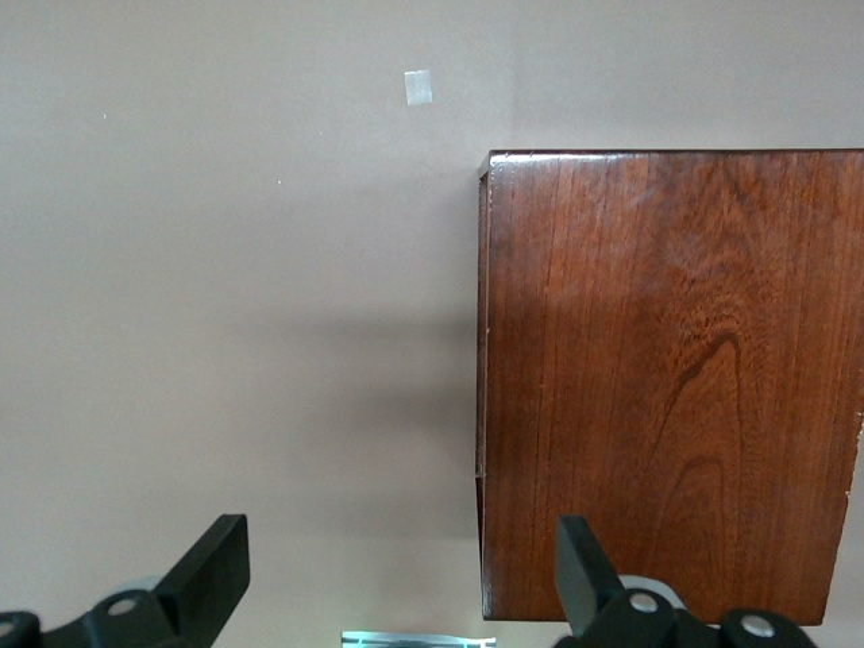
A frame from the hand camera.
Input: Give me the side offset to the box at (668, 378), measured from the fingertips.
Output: right by 16.5cm
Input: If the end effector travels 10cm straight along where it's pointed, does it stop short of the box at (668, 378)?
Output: yes
